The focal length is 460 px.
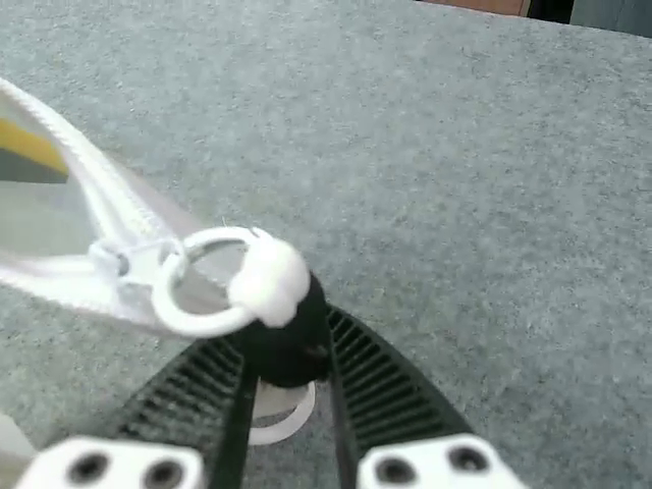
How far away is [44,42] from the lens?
0.520 meters

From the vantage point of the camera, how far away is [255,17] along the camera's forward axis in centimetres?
49.4

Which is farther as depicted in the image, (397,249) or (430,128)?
(430,128)

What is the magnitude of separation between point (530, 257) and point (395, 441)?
0.251 m

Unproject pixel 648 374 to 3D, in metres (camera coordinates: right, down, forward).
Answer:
(0.181, 0.075, 0.255)

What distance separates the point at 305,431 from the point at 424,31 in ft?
1.238

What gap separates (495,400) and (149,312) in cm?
21.8

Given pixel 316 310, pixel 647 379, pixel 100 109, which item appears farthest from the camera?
pixel 100 109

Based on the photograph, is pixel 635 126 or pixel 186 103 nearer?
pixel 635 126

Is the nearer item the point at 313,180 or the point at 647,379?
the point at 647,379

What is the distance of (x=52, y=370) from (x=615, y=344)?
343mm

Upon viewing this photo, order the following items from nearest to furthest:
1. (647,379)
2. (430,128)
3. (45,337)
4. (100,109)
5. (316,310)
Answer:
(316,310) < (647,379) < (45,337) < (430,128) < (100,109)

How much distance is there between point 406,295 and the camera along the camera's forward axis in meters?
0.297

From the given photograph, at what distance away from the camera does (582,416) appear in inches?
9.76

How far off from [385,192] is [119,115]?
261 millimetres

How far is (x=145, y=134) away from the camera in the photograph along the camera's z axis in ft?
1.347

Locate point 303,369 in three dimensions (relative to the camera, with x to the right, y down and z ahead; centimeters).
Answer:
(-0.4, 3.2, 11.5)

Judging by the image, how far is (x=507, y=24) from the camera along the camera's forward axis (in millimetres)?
438

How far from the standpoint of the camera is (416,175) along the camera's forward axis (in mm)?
351

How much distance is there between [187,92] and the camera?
43.7 centimetres

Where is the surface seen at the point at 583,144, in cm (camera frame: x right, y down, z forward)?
(19.7, -7.1, 34.9)

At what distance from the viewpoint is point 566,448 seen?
24.0 cm

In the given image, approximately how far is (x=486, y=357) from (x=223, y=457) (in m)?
0.220
